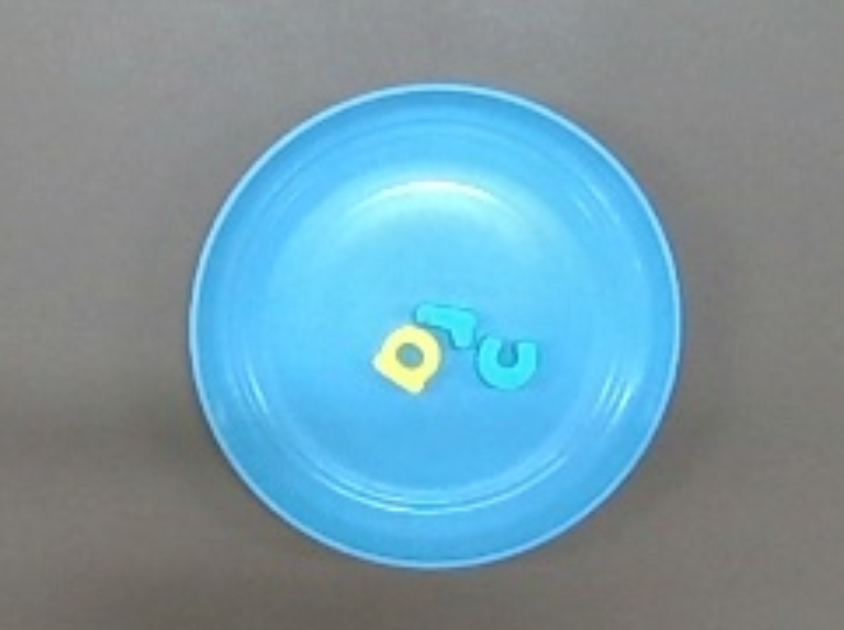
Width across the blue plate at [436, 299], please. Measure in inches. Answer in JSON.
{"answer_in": 7.7}
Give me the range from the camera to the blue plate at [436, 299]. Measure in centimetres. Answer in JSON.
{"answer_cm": 56.4}
